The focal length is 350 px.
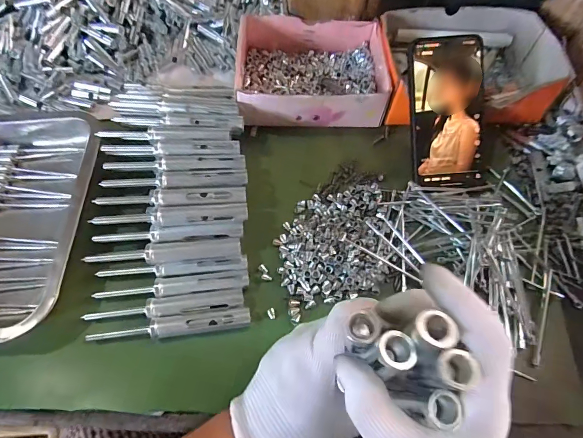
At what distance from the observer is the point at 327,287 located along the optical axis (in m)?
0.342

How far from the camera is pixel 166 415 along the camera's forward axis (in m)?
0.292

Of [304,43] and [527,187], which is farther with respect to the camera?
[304,43]

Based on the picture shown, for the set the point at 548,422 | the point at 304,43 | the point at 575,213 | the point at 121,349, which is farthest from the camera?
the point at 304,43

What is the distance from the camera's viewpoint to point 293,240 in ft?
1.191

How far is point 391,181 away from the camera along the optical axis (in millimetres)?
402

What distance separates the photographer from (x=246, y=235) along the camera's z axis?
0.375m

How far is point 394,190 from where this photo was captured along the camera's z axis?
395mm

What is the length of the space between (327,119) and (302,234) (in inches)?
5.89

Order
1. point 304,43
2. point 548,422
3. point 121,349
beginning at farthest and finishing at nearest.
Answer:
point 304,43 > point 121,349 > point 548,422

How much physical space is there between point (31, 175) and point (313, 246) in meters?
0.349

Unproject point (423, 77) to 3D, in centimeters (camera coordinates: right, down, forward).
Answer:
(13.8, -14.8, 38.0)

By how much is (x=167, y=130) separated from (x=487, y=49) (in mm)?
416

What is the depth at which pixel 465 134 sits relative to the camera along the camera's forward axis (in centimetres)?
38.6

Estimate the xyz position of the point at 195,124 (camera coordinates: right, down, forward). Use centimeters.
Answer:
(-10.6, -10.3, 38.6)

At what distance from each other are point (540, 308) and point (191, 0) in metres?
0.576

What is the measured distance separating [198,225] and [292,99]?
0.182 m

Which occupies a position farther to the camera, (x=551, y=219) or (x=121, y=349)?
(x=551, y=219)

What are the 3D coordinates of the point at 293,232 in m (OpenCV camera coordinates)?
(0.002, 0.014, 0.367)

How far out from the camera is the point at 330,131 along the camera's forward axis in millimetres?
450

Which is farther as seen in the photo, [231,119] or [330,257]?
[231,119]

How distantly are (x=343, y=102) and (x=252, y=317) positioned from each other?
0.830 feet

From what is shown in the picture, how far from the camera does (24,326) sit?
0.954 feet
